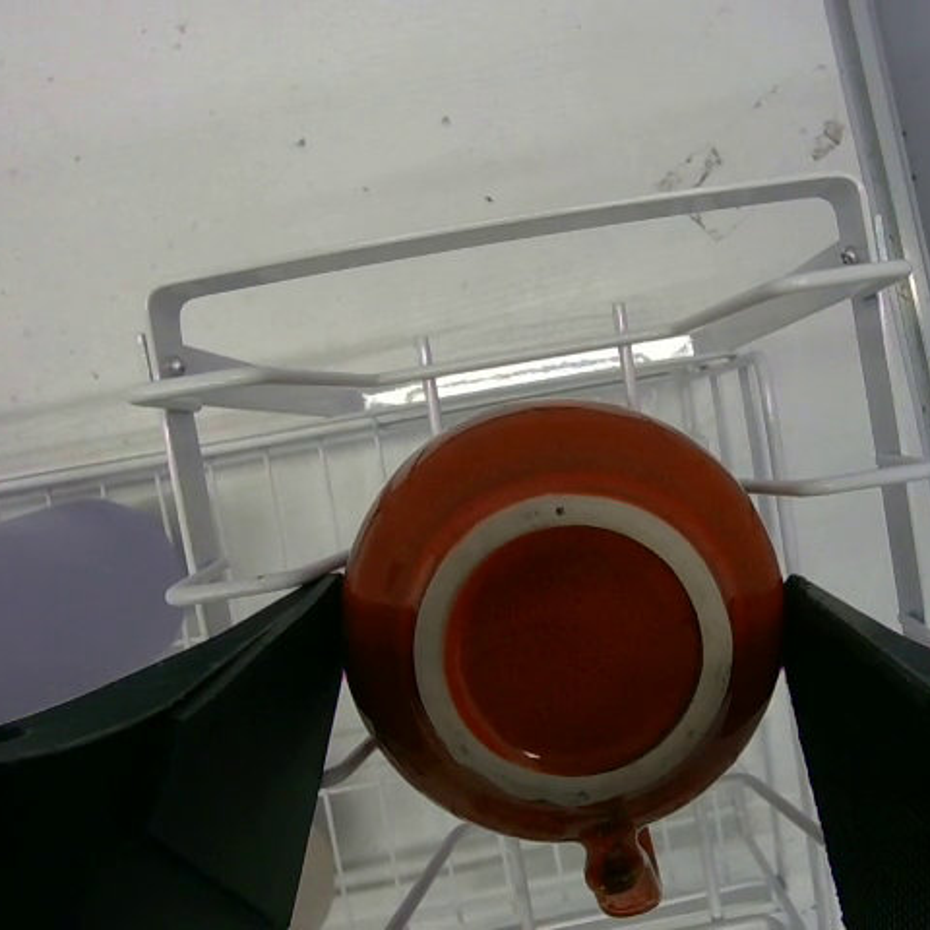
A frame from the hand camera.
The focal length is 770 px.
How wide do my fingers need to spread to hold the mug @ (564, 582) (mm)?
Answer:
75
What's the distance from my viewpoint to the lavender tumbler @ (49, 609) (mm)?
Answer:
274
